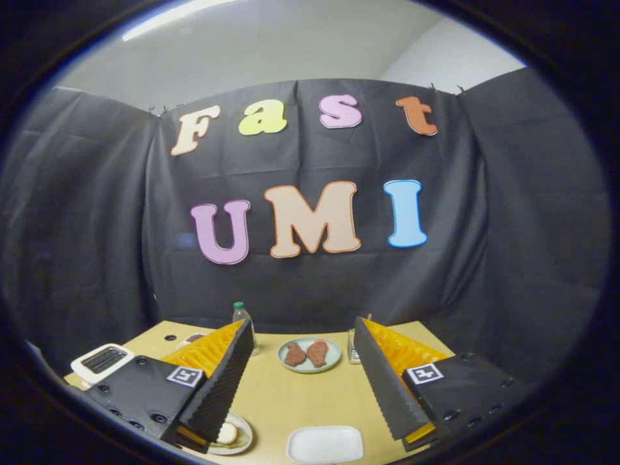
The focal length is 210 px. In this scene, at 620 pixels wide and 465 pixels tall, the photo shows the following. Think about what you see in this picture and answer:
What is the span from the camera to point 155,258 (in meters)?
0.863

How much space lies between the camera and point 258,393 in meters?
0.373

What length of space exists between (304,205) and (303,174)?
0.143 m

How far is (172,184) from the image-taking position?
0.882 metres

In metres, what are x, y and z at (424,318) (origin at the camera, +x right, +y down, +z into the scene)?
(0.513, 0.433, 0.769)

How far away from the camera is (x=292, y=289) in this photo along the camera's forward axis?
0.848 meters

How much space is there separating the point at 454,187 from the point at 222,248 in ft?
3.397

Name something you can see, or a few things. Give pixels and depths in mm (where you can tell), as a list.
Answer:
- bottle (241, 316)
- pale round plate (309, 356): 553 mm
- white rectangular tray (325, 444)
- white toaster (103, 361)

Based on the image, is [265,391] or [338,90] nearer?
[265,391]

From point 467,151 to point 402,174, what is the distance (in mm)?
361

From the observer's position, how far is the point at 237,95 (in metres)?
0.837

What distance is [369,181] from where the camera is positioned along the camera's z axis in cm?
80.0

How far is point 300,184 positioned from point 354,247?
0.356m

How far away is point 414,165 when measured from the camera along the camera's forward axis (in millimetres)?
763

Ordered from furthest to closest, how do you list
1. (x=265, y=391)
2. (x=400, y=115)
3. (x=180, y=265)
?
1. (x=180, y=265)
2. (x=400, y=115)
3. (x=265, y=391)

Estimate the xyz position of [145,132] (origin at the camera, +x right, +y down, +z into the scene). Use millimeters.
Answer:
(-958, -696, 818)

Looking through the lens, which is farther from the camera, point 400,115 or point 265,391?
point 400,115

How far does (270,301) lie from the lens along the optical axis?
0.859 metres
